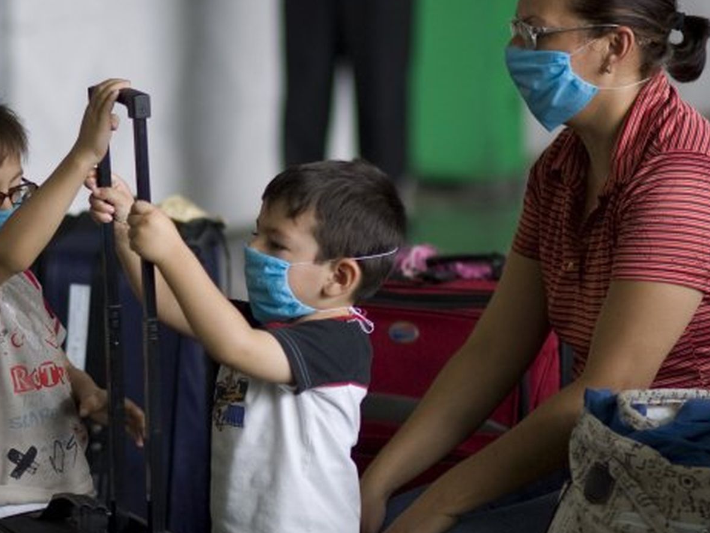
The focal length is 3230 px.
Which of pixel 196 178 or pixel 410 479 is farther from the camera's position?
pixel 196 178

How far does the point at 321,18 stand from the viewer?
13.2 meters

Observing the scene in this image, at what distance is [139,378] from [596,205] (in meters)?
1.91

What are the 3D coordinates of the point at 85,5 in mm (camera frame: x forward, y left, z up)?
(12851, 1074, 1041)

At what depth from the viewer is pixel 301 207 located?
175 inches

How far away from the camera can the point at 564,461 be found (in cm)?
455

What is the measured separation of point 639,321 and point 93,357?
2.14 metres

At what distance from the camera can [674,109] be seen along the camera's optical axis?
449 cm

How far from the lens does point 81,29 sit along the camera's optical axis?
505 inches

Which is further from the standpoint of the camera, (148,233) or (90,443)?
(90,443)

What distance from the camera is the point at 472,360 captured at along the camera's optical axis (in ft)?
16.4

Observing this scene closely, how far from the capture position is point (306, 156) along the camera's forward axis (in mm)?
13634

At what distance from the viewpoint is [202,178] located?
13938 millimetres

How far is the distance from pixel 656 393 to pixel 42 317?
1.04 meters

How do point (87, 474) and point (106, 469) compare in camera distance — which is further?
point (106, 469)

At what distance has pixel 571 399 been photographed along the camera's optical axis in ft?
14.5

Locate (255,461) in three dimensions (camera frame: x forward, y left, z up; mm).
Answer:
(4353, 134, -263)

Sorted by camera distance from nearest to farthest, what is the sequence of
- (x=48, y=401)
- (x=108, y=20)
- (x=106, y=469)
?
(x=48, y=401), (x=106, y=469), (x=108, y=20)

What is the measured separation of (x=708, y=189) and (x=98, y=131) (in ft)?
2.78

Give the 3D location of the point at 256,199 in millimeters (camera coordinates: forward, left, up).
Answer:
(14471, 443, 298)

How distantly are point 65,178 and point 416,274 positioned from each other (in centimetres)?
195

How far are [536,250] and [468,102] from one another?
445 inches

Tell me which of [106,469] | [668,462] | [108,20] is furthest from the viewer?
[108,20]
